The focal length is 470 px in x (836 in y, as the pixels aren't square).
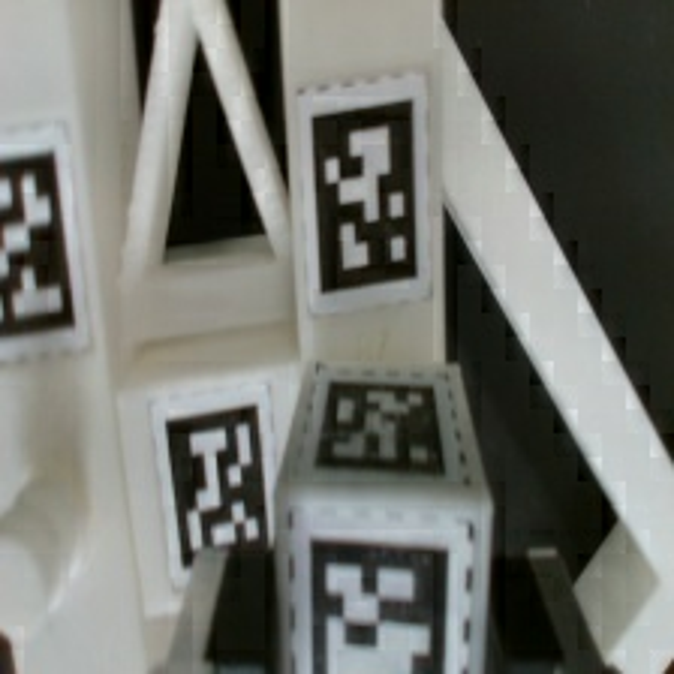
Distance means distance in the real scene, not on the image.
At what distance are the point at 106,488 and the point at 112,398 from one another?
0.46 inches

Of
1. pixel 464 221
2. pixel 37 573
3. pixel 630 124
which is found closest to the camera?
pixel 37 573

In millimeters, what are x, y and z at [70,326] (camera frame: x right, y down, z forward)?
(-56, -1, 98)

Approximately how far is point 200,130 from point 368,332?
0.11m

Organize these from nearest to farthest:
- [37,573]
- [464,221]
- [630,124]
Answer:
[37,573]
[464,221]
[630,124]

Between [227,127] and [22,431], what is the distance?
0.336ft

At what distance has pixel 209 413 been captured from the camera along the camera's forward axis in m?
0.10

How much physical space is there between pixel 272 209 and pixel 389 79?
30 mm

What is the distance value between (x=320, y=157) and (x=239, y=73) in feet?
0.07

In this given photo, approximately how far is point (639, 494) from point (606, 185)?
6.9cm

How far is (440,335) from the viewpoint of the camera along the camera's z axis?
99 millimetres

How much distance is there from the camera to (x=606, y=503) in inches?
8.40

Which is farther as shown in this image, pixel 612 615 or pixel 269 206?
pixel 612 615

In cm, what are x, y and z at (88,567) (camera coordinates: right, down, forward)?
(-5.6, 2.9, 10.5)

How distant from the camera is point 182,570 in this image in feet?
0.35

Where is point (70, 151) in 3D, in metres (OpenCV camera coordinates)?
(-0.053, -0.020, 0.093)

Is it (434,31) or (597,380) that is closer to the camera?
(434,31)

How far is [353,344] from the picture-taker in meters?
0.10

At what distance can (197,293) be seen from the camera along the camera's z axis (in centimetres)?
10.6

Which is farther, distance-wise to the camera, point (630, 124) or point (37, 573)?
point (630, 124)

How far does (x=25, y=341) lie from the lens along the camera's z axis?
9.8 cm

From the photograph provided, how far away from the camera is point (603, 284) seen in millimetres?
199

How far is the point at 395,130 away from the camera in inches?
3.65
